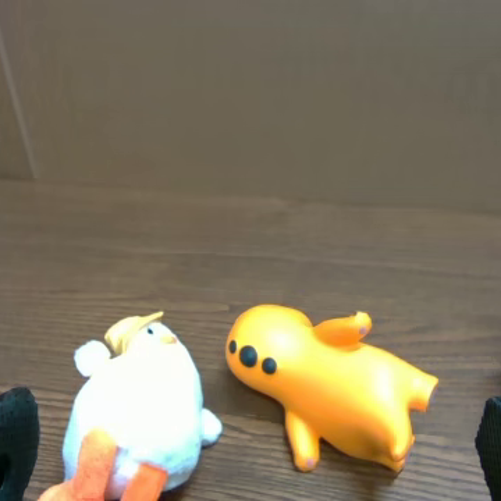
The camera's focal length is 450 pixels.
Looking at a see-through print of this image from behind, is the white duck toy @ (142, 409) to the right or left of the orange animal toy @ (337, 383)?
right
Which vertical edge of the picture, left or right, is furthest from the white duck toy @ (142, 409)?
right
